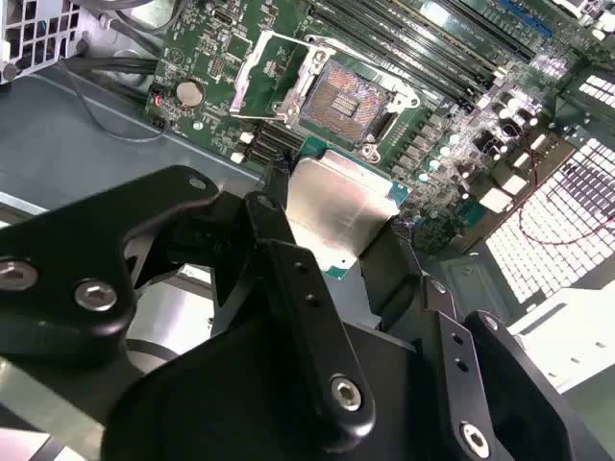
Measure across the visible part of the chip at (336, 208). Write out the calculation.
Physical span ≈ 4.2 cm
Edge pixels: (294, 170), (371, 239)
Apparent span = √((371 − 294)² + (239 − 170)²) = 103 px
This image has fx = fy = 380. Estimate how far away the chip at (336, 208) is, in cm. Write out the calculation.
Depth = focal length × physical span ÷ apparent span = 380 × 4.2 ÷ 103 = 15.5 cm
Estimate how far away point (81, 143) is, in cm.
26.2
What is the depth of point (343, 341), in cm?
7.3
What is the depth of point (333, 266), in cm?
16.3
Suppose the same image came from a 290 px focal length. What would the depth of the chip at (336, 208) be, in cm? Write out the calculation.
Depth = focal length × physical span ÷ apparent span = 290 × 4.2 ÷ 103 = 11.8 cm
